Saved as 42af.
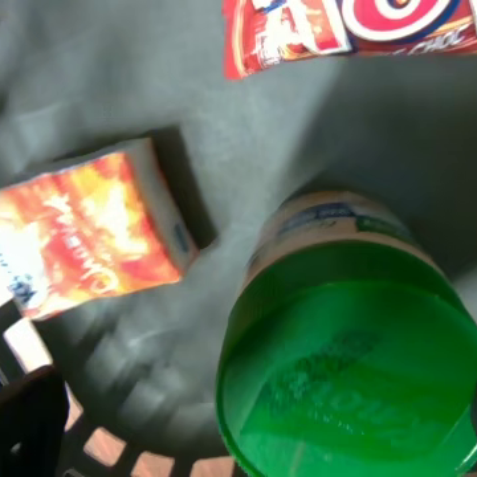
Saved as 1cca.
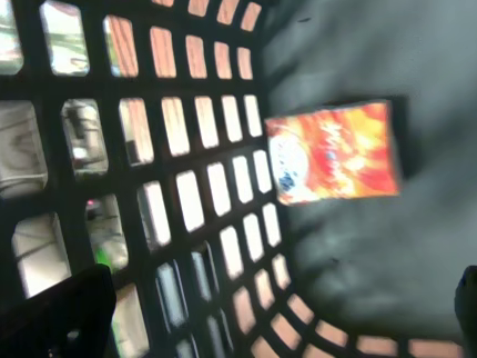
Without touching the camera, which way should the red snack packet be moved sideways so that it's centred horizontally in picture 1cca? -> Left
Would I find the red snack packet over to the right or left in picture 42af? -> Left
